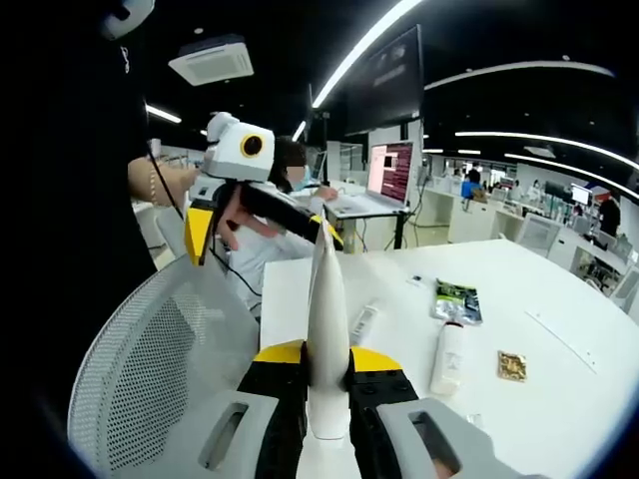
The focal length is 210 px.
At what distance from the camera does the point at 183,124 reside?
11.586ft

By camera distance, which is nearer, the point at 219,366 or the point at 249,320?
the point at 219,366

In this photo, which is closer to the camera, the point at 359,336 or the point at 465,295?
the point at 359,336

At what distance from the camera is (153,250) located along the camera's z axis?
2.62 m

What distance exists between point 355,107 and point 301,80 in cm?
330.2

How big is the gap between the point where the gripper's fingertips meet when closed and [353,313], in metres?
0.28

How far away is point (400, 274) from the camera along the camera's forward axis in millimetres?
541

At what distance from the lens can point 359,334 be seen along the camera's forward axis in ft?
0.99

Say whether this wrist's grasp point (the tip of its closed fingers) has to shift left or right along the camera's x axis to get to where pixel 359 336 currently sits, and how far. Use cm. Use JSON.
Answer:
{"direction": "right", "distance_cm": 3.0}

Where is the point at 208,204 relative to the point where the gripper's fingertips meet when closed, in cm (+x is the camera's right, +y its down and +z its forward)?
(-11.6, -9.3, 2.5)

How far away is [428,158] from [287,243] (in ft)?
18.23

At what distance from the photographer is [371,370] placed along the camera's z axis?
8.0cm

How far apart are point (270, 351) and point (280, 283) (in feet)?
1.38

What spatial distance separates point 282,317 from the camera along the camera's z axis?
0.38 metres

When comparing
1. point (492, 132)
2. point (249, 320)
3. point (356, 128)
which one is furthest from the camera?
point (492, 132)

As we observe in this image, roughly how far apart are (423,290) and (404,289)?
0.05m

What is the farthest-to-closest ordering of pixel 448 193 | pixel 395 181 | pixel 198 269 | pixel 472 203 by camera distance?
1. pixel 448 193
2. pixel 472 203
3. pixel 395 181
4. pixel 198 269

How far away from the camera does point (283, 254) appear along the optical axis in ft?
2.51

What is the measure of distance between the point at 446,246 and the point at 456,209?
246.5 cm

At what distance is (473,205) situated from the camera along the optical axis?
2339 millimetres

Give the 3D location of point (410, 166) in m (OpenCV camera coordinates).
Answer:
(0.263, -0.279, 0.638)

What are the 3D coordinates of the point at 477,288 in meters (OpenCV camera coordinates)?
(0.384, 0.106, 0.457)

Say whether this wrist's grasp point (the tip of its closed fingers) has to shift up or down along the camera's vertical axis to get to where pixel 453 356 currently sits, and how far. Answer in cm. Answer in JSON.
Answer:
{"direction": "down", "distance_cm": 9.4}

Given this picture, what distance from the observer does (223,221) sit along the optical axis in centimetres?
23.0

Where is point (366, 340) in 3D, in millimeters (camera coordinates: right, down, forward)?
(57, 154, 327)

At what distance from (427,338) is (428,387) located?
0.11 m

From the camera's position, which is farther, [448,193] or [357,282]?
[448,193]
